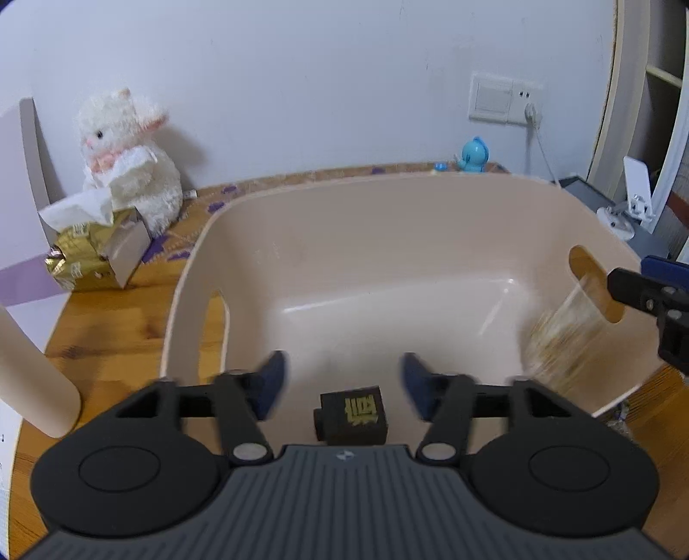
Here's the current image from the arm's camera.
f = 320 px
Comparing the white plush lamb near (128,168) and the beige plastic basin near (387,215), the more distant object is the white plush lamb.
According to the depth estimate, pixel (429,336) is 268 millimetres from the camera.
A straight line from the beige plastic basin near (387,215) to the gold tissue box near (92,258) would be 346 millimetres long.
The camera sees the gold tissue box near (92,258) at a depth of 302 millimetres.
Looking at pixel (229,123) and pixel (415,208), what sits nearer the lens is pixel (415,208).
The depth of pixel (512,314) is 274 millimetres.
